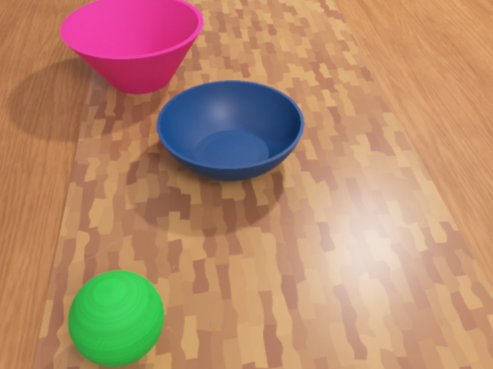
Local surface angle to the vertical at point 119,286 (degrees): 78
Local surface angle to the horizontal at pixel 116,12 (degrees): 59
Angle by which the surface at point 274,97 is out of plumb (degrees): 21
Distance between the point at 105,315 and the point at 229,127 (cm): 24.7
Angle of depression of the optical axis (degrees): 43
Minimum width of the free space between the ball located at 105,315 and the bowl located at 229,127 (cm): 10.5
